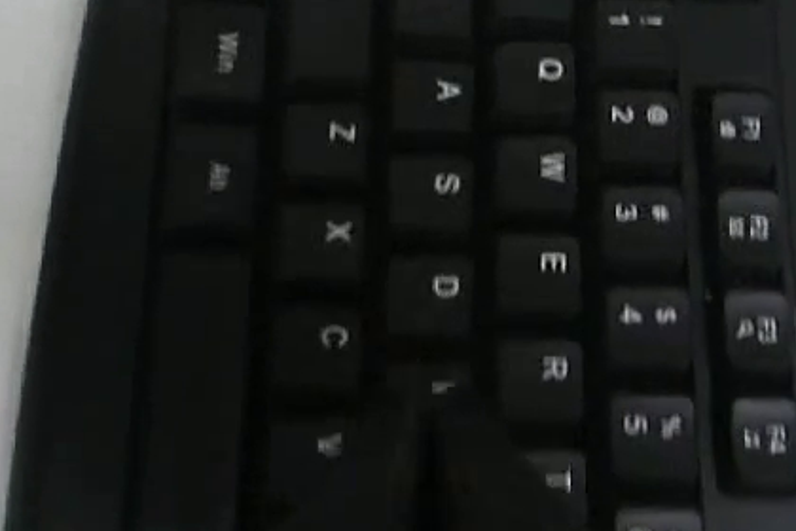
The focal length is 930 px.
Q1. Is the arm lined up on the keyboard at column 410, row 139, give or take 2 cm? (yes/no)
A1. no

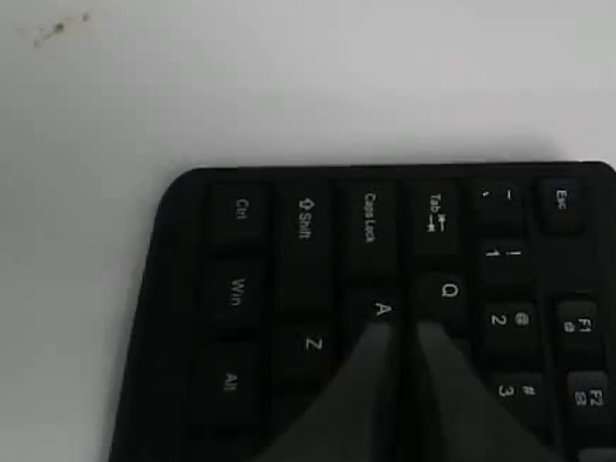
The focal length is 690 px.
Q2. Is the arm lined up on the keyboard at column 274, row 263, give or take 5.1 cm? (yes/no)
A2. yes

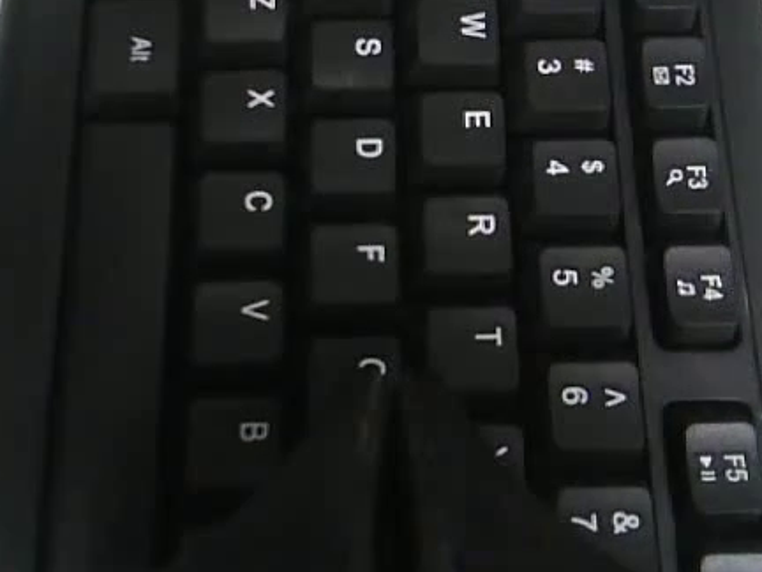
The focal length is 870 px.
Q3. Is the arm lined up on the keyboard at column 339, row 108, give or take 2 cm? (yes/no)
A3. no

